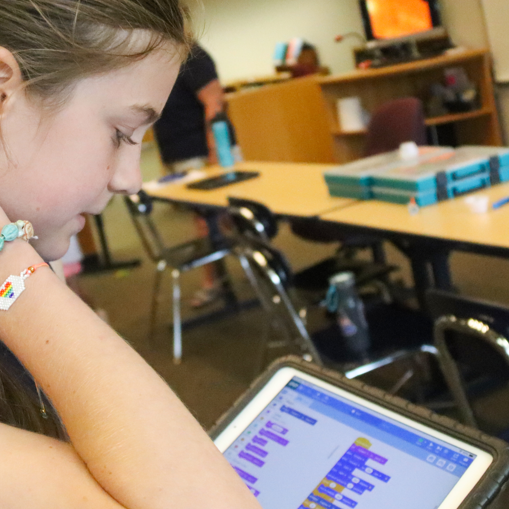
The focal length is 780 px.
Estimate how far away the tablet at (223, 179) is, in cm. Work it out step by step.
Endpoints: (190, 189), (254, 171)
Actual span ≈ 33.3 cm
Span in pixels = √((254 − 190)² + (189 − 171)²) = 66 px
Distance = focal length × actual span / span in pixels = 780 × 33.3 / 66 = 393.5 cm
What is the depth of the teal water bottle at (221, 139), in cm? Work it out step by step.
Endpoints: (218, 113), (228, 166)
Actual span ≈ 30.2 cm
Span in pixels = √((228 − 218)² + (166 − 113)²) = 54 px
Distance = focal length × actual span / span in pixels = 780 × 30.2 / 54 = 436.2 cm
